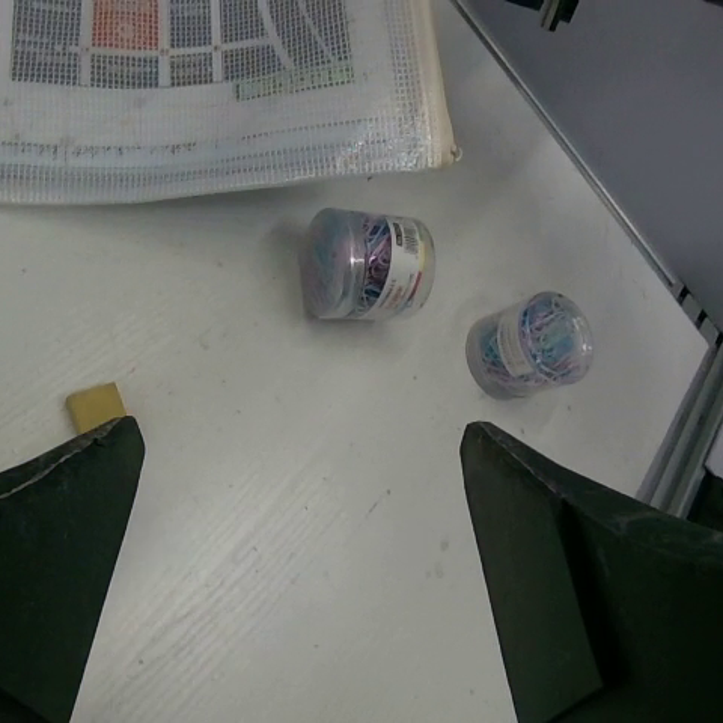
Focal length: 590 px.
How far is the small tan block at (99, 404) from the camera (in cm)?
25.7
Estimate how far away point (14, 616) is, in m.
0.09
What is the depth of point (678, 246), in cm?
55.1
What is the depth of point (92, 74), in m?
0.32
